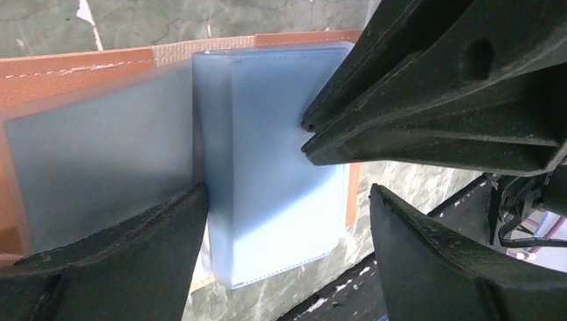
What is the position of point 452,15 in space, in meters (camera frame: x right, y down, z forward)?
(0.044, -0.037, 0.094)

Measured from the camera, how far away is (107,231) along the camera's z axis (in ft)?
0.32

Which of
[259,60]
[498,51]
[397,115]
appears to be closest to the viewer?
[498,51]

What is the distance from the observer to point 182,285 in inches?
4.93

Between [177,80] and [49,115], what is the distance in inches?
1.61

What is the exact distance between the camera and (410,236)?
0.09m

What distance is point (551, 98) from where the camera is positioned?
0.10m

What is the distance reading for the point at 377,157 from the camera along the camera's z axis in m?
0.13

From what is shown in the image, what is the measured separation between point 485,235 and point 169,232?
12.97 inches

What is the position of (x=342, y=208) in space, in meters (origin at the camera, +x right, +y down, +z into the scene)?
(0.027, 0.022, 0.173)

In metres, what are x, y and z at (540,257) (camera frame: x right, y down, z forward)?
(0.349, 0.132, 0.497)

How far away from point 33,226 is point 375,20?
0.12 metres

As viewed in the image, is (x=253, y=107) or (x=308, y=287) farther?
(x=308, y=287)

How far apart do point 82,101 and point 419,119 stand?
10.4cm

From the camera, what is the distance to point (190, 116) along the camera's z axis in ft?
0.46

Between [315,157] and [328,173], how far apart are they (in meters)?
0.03

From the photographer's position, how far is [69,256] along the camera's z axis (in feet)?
0.26

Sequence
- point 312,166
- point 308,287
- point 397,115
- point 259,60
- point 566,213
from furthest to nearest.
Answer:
point 566,213 > point 308,287 > point 312,166 > point 259,60 > point 397,115

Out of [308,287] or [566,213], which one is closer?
[308,287]

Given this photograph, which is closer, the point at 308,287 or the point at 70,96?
the point at 70,96

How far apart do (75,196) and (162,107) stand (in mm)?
41

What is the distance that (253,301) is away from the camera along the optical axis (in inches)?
7.79

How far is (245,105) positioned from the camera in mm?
134
